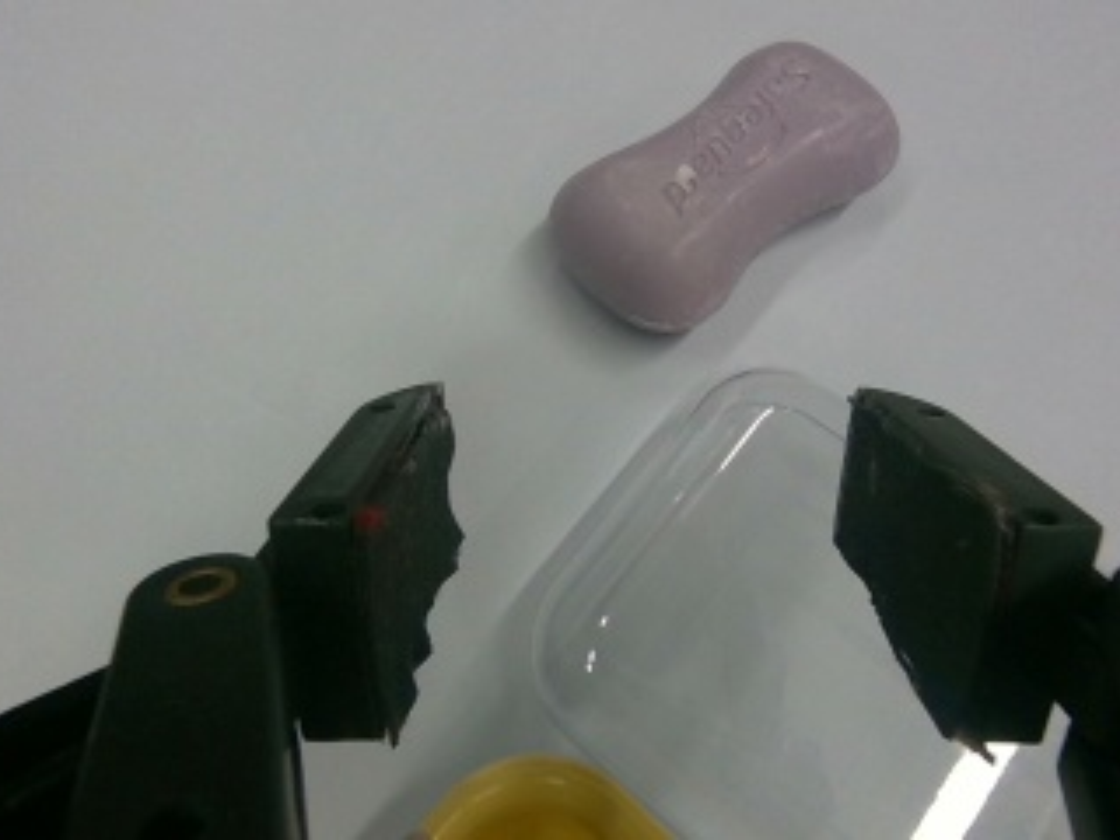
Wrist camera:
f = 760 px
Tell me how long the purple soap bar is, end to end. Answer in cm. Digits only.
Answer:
9.0
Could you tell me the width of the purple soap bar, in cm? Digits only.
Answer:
3.8
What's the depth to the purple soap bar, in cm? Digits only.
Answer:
18.0
